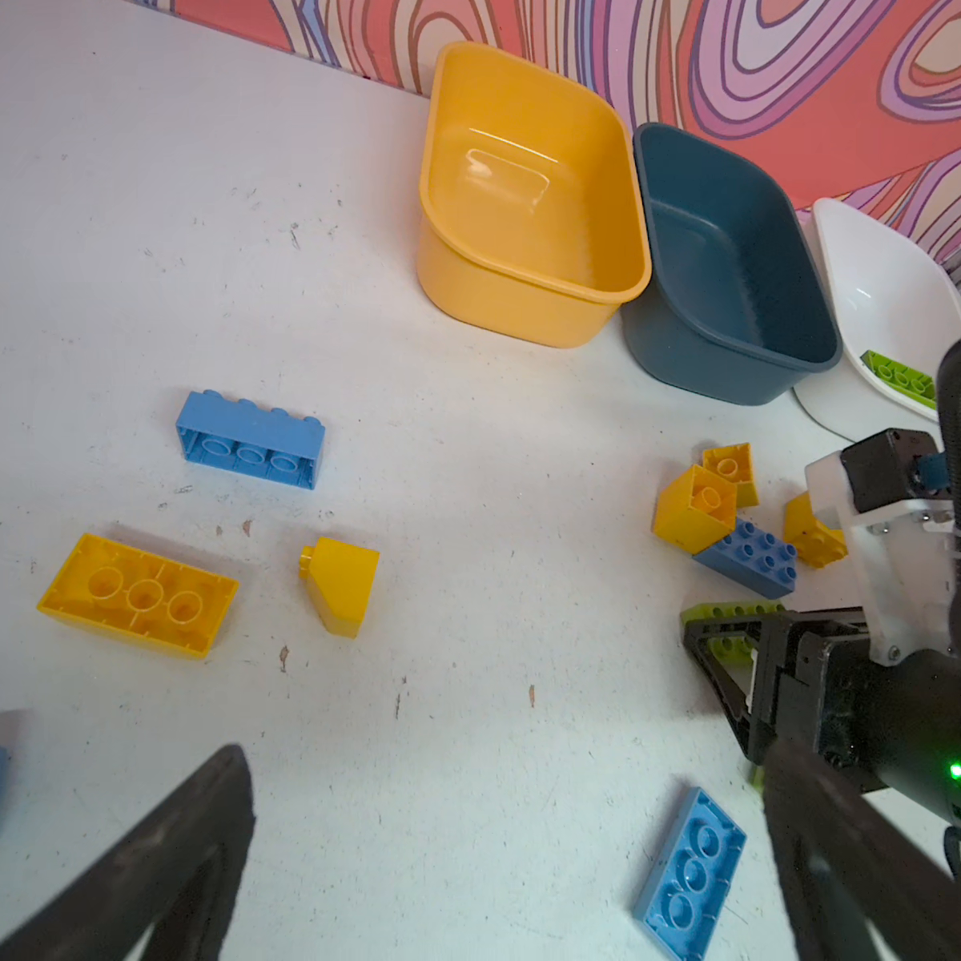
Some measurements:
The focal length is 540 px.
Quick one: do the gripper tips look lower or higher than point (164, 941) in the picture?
Higher
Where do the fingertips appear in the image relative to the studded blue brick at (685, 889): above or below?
Above
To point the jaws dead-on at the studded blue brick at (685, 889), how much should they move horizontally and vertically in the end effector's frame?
Right: 8.8 centimeters / down: 18.8 centimeters
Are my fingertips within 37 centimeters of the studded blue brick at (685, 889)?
Yes
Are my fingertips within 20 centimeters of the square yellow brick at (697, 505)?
No
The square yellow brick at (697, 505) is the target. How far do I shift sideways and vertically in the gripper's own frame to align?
Right: 12.3 centimeters / down: 7.6 centimeters
